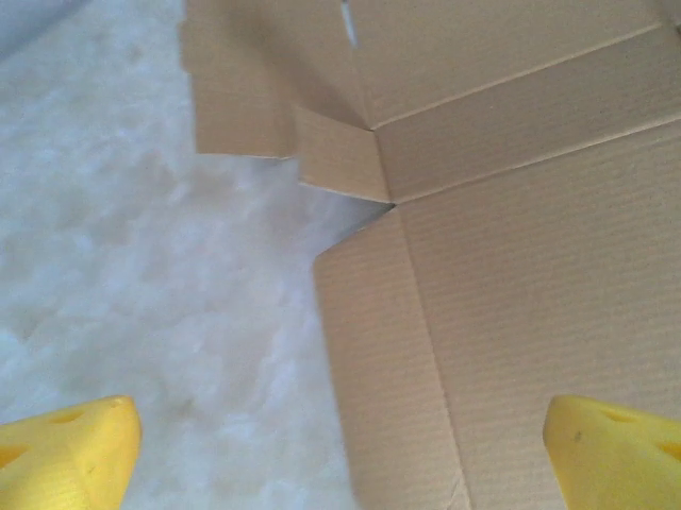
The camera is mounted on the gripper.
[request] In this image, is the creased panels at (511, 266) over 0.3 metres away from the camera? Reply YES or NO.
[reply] NO
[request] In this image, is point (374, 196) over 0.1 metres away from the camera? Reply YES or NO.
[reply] YES
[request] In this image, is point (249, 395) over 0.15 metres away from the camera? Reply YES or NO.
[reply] YES
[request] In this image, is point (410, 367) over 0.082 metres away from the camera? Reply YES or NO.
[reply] YES
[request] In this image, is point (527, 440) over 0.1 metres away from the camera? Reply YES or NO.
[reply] YES
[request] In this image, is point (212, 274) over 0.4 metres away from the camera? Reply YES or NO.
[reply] NO
